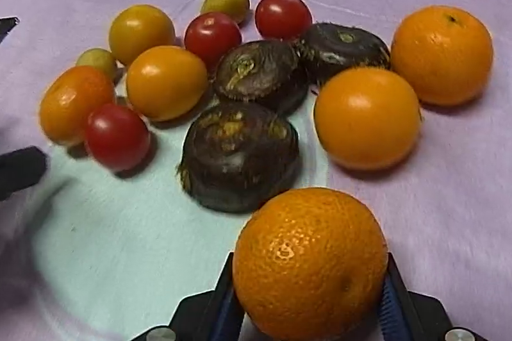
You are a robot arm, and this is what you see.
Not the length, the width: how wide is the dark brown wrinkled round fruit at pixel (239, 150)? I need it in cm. Roughly 4.4 cm.
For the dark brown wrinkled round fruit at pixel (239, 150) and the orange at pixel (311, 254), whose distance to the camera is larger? The dark brown wrinkled round fruit, I'd say.
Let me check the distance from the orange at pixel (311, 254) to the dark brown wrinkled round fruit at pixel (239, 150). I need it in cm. 5.6 cm or so.
